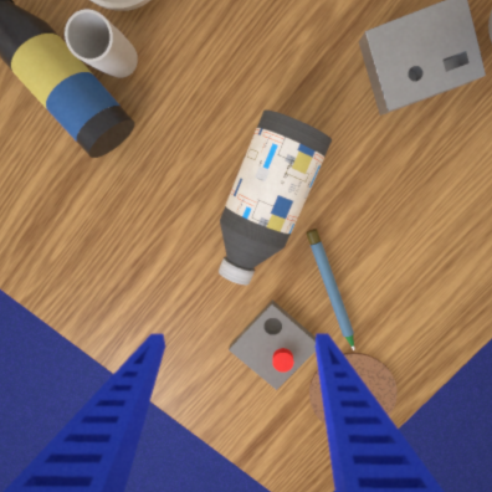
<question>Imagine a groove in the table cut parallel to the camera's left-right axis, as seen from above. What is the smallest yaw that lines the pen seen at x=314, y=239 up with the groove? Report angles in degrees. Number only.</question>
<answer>69</answer>
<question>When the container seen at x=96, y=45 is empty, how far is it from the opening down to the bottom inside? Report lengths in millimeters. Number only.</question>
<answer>54</answer>
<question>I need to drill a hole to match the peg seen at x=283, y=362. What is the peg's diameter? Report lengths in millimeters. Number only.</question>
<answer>20</answer>
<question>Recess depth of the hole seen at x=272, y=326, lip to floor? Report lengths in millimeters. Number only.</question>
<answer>11</answer>
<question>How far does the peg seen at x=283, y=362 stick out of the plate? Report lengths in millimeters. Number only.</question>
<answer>10</answer>
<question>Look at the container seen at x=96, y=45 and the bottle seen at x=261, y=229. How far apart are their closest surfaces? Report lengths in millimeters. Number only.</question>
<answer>121</answer>
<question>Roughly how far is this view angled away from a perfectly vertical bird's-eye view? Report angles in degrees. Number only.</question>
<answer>12</answer>
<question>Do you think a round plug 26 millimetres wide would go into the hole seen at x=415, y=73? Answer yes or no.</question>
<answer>no</answer>
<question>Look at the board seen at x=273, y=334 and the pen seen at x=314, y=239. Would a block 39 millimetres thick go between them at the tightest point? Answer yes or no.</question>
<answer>no</answer>
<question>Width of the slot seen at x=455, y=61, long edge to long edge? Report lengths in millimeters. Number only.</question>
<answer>10</answer>
